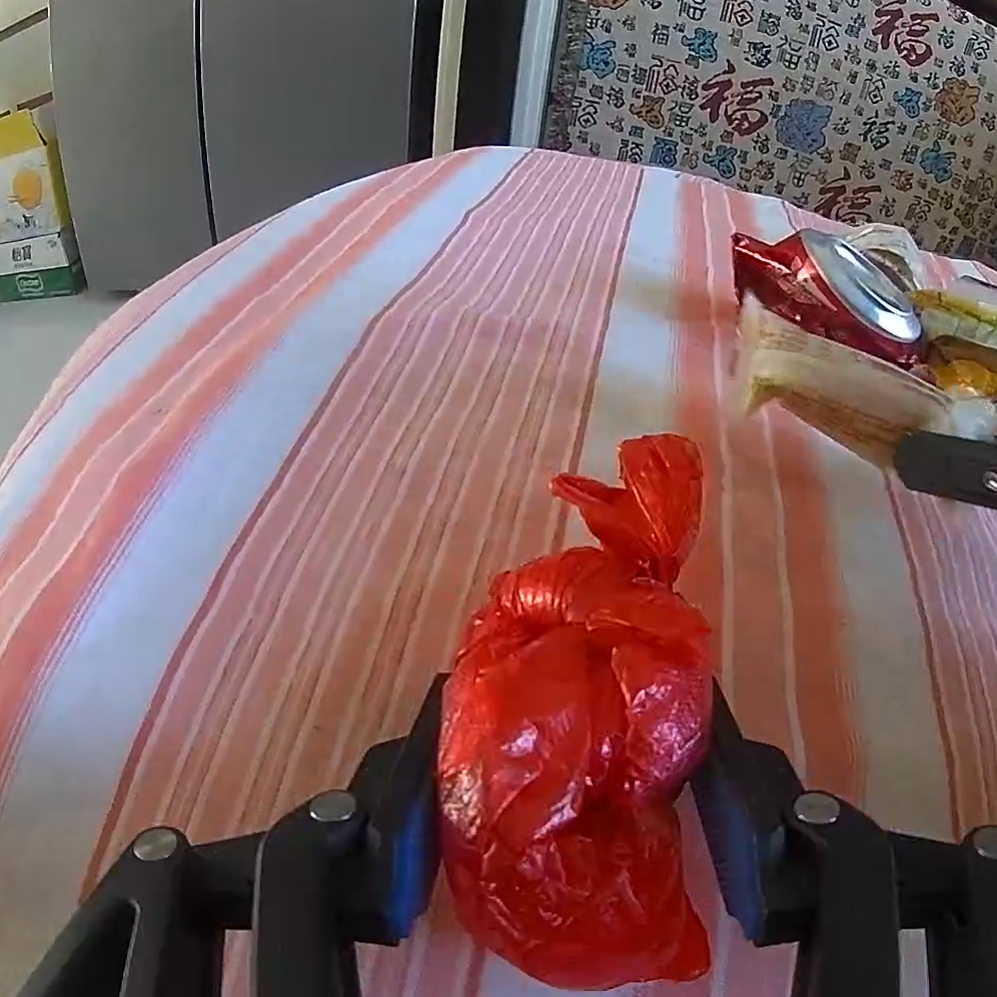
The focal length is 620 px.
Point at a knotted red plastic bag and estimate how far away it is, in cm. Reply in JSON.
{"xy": [575, 726], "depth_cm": 8.6}
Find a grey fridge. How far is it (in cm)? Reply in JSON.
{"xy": [230, 107], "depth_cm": 75.4}
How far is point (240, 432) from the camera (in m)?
0.17
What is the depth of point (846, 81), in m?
0.73
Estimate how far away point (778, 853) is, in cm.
7.1
